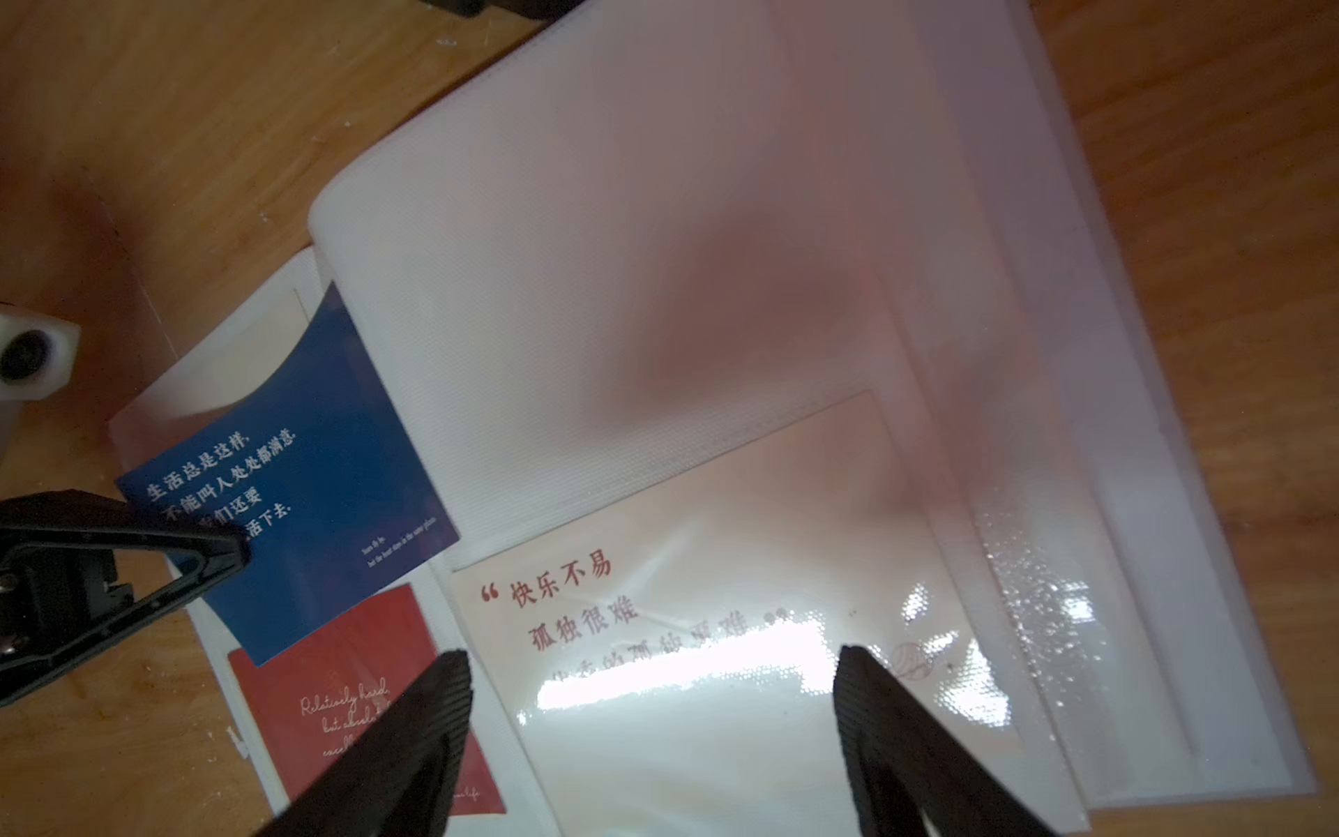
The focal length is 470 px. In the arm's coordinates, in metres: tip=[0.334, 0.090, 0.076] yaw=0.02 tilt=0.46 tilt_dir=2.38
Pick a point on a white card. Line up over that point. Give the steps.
White card: pixel (687, 538)
Where the gripper would land: (714, 566)
Offset right in the image ≈ -0.009 m
Offset up in the image ≈ 0.007 m
Image right, in the arm's axes = (cos(yaw), sin(yaw)) = (cos(0.02), sin(0.02)) = (1.000, 0.020)
Image up, in the arm's axes = (-sin(yaw), cos(yaw)) = (-0.020, 1.000)
Move = offset right · image right + offset up · image up = -0.009 · (1.000, 0.020) + 0.007 · (-0.020, 1.000) = (-0.009, 0.007) m
Goal = tip + move = (0.334, 0.090) + (-0.009, 0.007) = (0.325, 0.097) m
Length of the move = √((-0.009)² + 0.007²) = 0.011 m
Lined up to begin with (within 0.02 m)? 0.011 < 0.02, so yes
